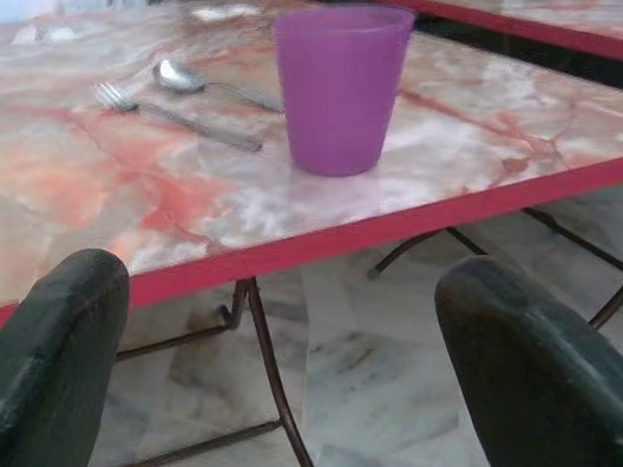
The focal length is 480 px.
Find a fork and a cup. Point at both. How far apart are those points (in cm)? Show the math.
Fork: pixel (169, 111), depth ≈ 38.8 cm
Cup: pixel (340, 89), depth ≈ 24.0 cm
Gap across the image ≈ 11.6 cm
Depth gap = 38.8 - 24.0 = 14.8 cm
Total distance = sqrt(gap across the image^2 + depth gap^2) = sqrt(11.6^2 + 14.8^2) = 18.8 cm
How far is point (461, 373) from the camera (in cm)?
9.1
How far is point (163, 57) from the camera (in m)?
0.548
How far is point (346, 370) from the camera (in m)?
1.039
